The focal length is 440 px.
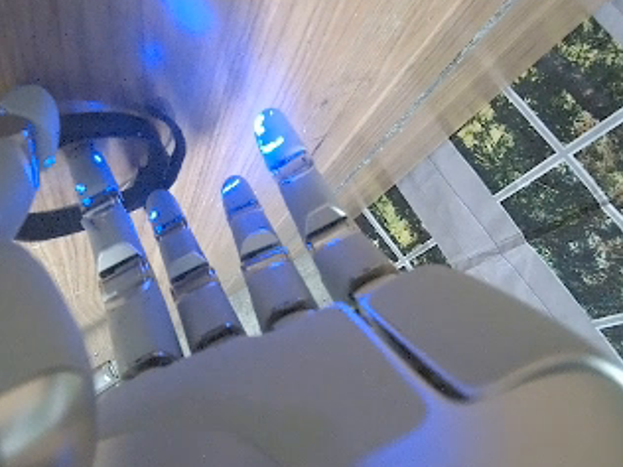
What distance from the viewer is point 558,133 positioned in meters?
0.62

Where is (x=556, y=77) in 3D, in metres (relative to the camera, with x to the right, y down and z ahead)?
(0.276, -0.169, 0.597)

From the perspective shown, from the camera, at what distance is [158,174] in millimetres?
189

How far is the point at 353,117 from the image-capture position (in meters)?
0.34

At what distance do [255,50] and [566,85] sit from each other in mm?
525

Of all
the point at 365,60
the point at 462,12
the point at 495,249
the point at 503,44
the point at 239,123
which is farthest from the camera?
the point at 495,249

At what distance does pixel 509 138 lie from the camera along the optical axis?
2.199ft

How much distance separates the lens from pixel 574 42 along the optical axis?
568mm

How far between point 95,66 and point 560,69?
592 mm

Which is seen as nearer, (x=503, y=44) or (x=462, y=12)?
(x=462, y=12)

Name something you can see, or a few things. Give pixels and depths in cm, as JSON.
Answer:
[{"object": "velcro strap", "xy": [111, 125], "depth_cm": 14.3}]

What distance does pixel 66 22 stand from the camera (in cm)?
10.6

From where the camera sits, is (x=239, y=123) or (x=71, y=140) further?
(x=239, y=123)

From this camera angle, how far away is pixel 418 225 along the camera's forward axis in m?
0.87

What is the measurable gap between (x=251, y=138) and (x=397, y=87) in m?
0.14

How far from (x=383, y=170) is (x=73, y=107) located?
537 mm

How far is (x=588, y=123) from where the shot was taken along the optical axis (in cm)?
59.4

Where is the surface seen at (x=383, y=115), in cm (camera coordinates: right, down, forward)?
(5.5, -9.0, 38.9)
